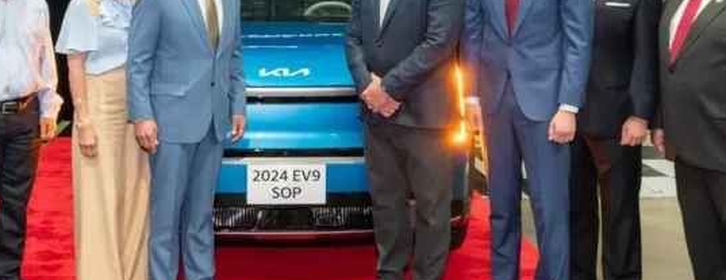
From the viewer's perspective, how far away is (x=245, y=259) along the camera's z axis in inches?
209

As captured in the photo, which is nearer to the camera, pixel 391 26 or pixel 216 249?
pixel 391 26

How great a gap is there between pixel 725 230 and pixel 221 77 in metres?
1.85

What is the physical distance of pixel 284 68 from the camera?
14.8 ft

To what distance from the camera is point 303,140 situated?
14.2 ft

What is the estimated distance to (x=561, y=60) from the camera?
4015mm

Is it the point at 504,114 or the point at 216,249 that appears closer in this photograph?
the point at 504,114

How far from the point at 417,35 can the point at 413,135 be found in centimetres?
36

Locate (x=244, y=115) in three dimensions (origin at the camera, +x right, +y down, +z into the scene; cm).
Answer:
(-44, -9, 419)

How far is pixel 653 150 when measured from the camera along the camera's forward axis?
9.07 metres

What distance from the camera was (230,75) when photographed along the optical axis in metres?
4.19

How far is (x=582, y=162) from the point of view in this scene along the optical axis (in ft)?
14.2

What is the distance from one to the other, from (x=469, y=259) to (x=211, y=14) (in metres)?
1.86

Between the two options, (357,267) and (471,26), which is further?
(357,267)

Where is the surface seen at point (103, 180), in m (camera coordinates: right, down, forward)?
(-0.96, 0.15, 4.16)

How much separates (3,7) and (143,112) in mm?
668

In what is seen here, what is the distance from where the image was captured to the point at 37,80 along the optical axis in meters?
4.17

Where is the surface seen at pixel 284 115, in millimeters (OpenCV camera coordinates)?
(-303, -94, 4388)

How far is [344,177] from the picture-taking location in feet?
14.3

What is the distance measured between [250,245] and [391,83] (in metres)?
0.93

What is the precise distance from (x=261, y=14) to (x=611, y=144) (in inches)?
74.3
